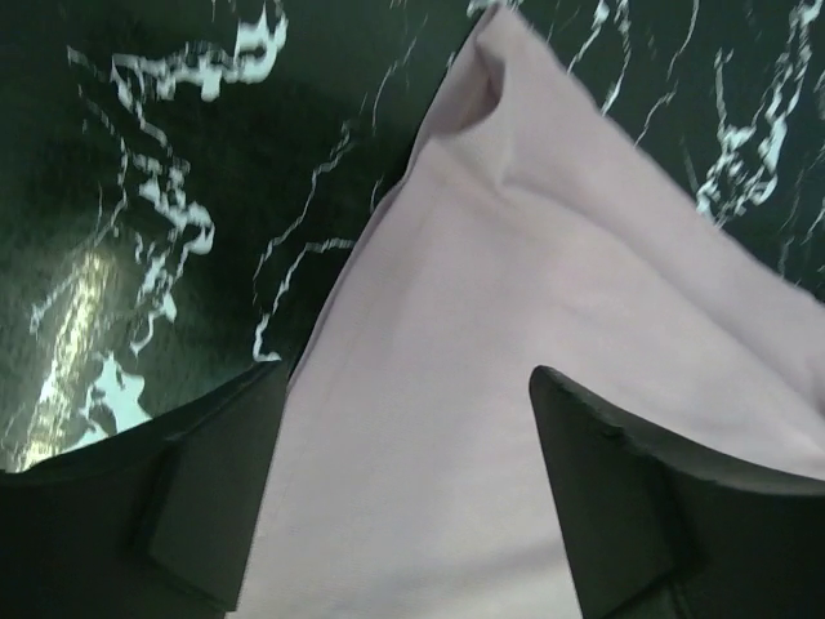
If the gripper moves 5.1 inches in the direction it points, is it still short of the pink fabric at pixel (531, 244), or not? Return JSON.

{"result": false}

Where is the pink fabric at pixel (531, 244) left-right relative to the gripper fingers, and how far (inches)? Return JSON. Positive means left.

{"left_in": -2.3}

